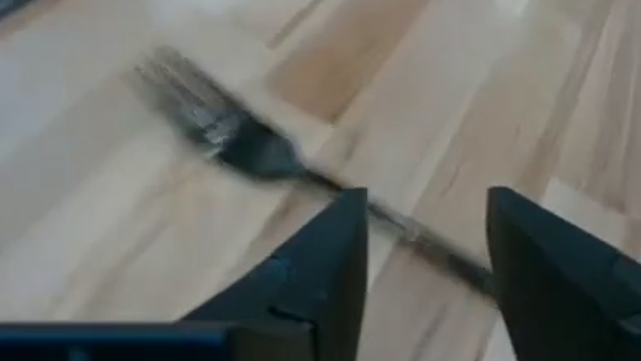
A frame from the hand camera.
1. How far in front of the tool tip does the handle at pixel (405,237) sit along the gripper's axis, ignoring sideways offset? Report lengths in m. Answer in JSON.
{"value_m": 0.07}
